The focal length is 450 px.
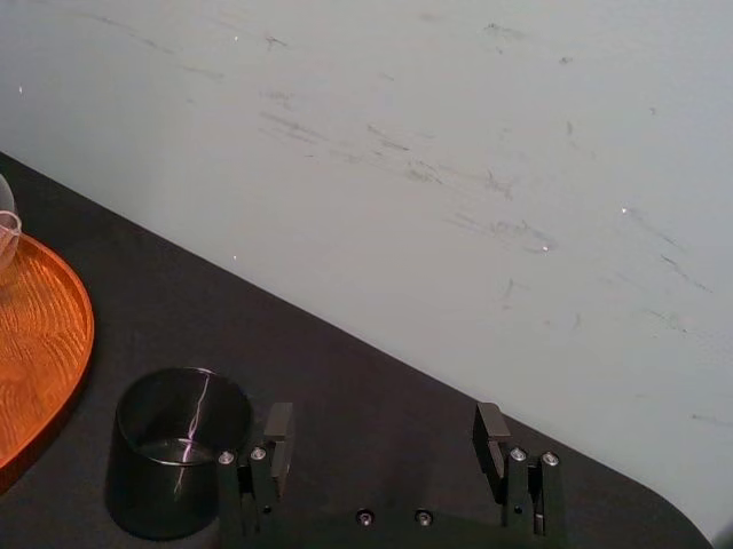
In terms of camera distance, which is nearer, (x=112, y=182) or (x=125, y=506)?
(x=125, y=506)

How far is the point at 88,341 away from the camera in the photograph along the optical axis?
0.301 meters

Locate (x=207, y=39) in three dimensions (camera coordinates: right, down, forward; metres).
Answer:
(-0.138, -0.209, 0.385)

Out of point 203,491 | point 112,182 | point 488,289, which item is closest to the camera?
point 203,491

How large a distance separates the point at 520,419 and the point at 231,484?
331mm

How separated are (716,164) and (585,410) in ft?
0.711

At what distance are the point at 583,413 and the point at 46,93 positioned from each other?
604 mm

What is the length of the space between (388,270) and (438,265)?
0.146 ft

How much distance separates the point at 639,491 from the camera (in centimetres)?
38.0

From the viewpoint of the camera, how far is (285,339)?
0.393 metres

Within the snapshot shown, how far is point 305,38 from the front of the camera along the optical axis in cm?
35.9

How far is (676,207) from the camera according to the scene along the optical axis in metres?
0.318

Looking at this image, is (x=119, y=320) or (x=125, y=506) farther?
(x=119, y=320)

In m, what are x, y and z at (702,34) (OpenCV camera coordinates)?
(0.210, -0.155, 0.281)

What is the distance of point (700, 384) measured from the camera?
35.5 centimetres

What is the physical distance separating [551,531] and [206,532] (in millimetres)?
179

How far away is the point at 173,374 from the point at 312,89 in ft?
0.822

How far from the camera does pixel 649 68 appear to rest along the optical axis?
0.295 metres

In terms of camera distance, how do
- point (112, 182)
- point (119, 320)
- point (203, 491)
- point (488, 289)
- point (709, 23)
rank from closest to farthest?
point (203, 491) < point (709, 23) < point (119, 320) < point (488, 289) < point (112, 182)

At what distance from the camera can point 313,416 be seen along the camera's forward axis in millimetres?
327

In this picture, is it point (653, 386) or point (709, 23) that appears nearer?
point (709, 23)

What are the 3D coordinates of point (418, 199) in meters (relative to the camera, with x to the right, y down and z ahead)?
(0.041, -0.068, 0.375)

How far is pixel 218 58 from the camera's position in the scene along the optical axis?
0.387m
